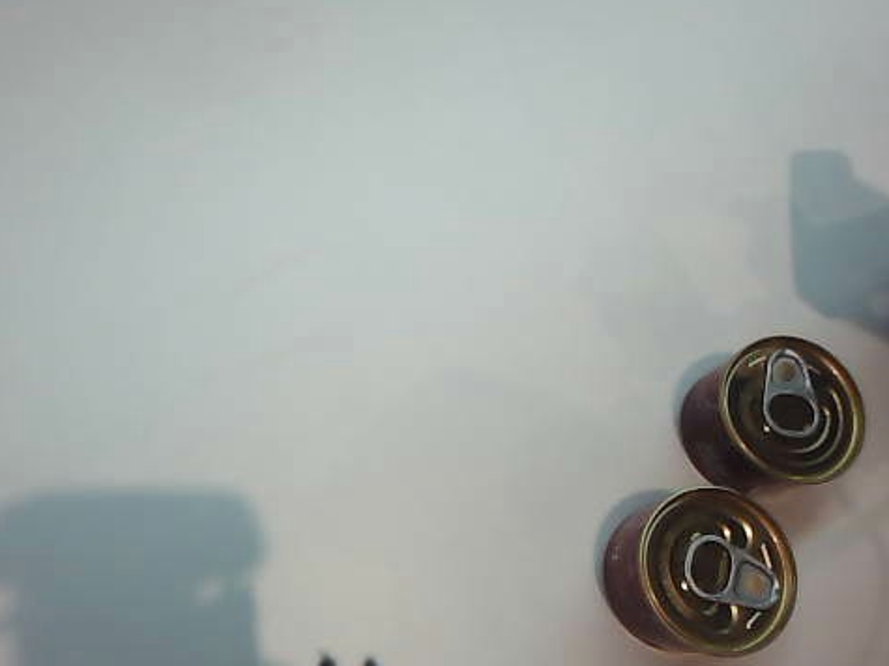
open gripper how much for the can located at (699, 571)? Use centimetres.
roughly 6.2 cm

